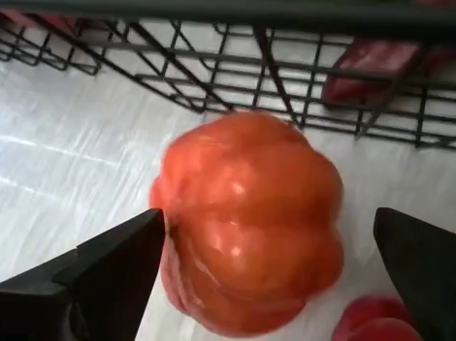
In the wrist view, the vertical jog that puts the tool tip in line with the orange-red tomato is 1.3 centimetres up.
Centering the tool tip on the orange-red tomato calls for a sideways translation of 0.7 centimetres left.
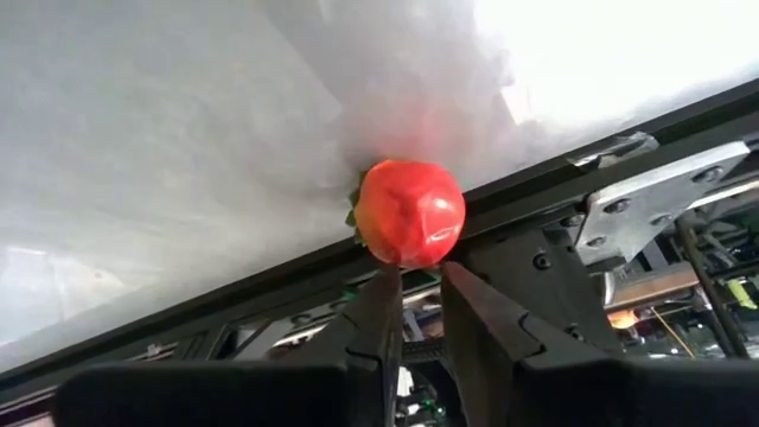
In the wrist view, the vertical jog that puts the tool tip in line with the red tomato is 2.0 centimetres up.
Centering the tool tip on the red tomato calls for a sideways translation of 0.4 centimetres left.
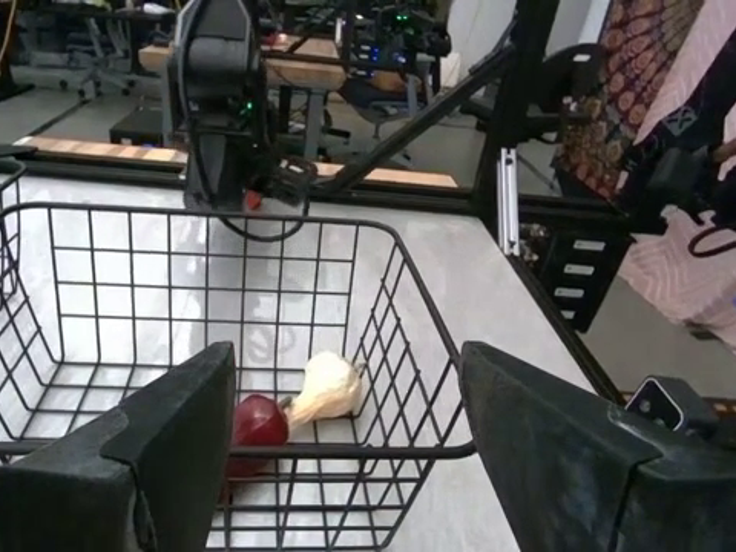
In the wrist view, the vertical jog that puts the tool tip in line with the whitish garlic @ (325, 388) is 14.1 centimetres down.
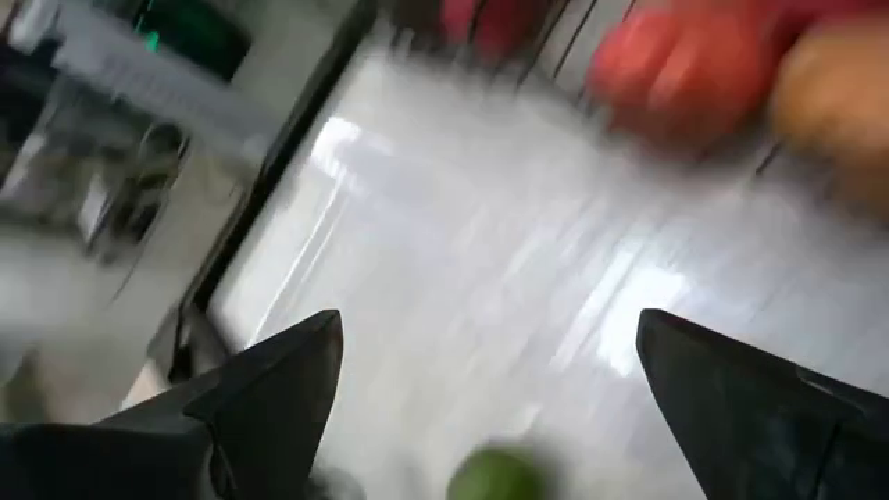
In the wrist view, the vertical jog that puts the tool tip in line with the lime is 12.2 centimetres down.
